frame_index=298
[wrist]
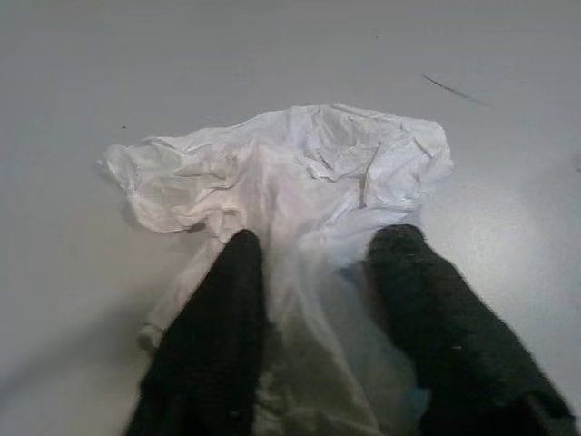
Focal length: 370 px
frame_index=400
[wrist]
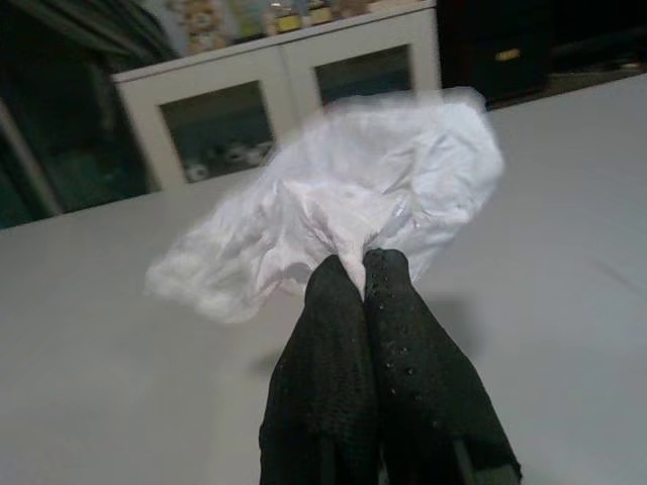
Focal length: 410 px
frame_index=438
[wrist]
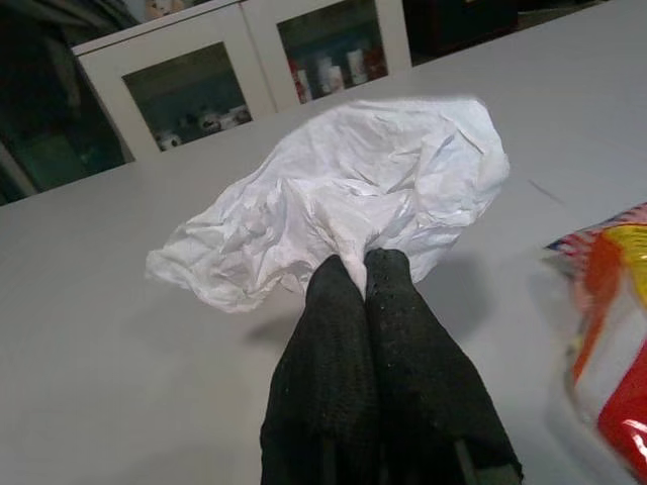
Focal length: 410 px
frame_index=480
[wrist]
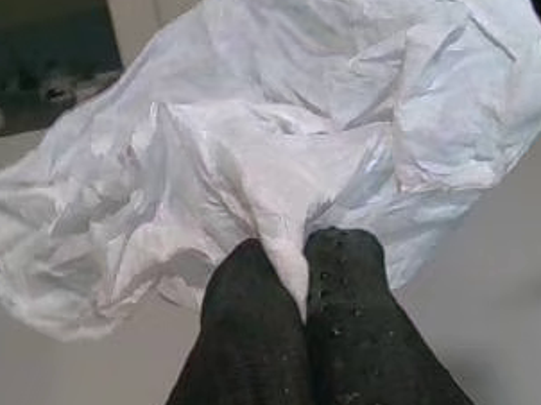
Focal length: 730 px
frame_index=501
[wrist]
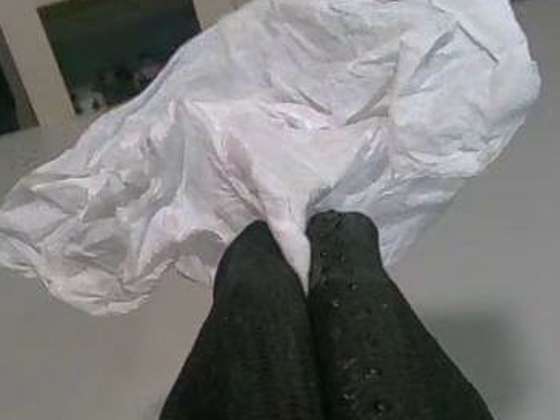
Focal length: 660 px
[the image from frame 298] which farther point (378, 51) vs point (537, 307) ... Point (378, 51)
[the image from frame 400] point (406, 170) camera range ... 12 cm
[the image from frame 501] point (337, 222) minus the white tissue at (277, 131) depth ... -2 cm
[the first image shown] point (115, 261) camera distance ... 11 cm
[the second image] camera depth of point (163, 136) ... 90 cm
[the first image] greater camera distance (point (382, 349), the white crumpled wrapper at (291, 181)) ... The white crumpled wrapper at (291, 181)
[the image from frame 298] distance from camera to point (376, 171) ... 11 cm
